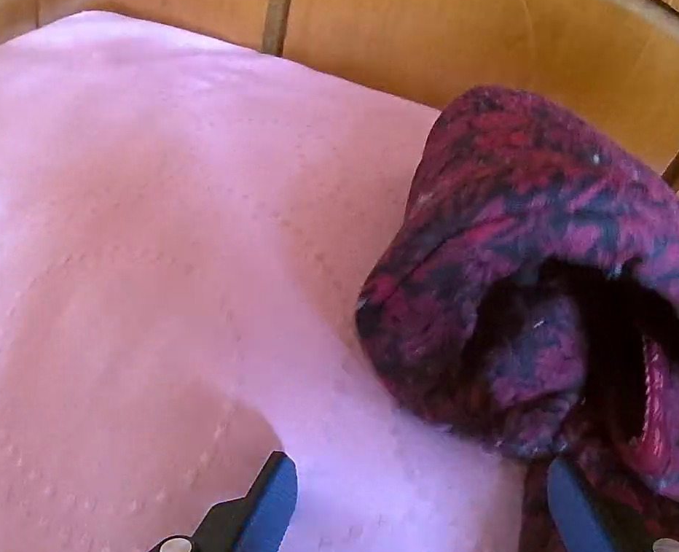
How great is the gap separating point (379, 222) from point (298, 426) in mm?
117

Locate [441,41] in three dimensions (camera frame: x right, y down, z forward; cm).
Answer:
(6.6, -17.7, 29.8)

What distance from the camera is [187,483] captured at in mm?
134

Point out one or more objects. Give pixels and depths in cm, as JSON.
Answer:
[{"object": "pink bedspread", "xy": [81, 270], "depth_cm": 18.8}]

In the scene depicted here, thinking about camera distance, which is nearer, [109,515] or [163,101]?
[109,515]

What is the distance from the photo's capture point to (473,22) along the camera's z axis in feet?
0.915

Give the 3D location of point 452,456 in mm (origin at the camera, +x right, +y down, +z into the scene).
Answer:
(40, 65, 150)

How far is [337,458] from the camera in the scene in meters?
0.146

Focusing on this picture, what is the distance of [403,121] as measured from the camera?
1.016 feet

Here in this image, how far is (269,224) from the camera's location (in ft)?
0.717

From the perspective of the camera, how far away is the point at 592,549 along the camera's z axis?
72mm

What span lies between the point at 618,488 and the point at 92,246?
0.824 ft

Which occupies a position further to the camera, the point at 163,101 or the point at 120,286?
the point at 163,101

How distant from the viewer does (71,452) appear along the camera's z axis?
0.134 m

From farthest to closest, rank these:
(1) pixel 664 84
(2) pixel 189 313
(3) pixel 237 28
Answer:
(3) pixel 237 28
(1) pixel 664 84
(2) pixel 189 313

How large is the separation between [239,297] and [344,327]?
0.152ft

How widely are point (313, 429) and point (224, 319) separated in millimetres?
59

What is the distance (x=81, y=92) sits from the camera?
29.6cm
